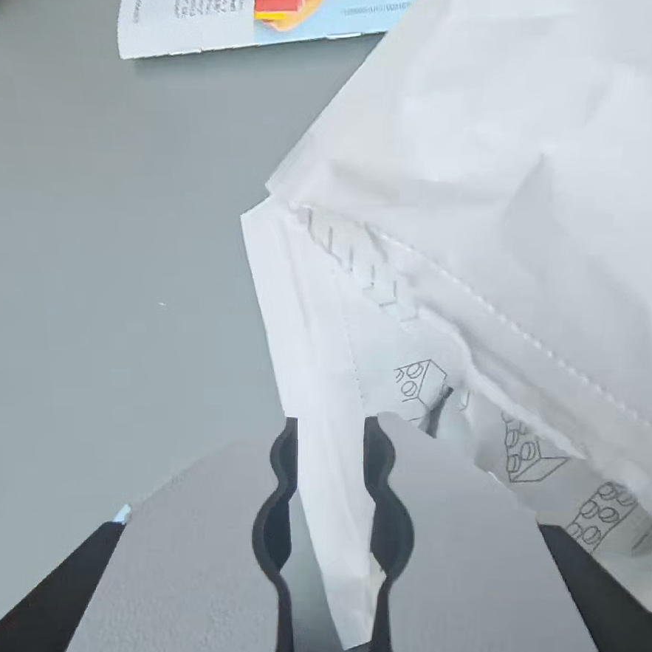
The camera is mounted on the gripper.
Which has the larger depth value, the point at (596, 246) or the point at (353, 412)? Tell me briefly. It would be the point at (353, 412).
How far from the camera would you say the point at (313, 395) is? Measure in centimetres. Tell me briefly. Estimated at 17.7 cm.
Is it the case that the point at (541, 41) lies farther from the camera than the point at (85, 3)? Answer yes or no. No
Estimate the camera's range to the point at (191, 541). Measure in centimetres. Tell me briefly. 8.5 cm or so.
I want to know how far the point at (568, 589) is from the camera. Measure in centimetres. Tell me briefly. Around 7.6 cm.
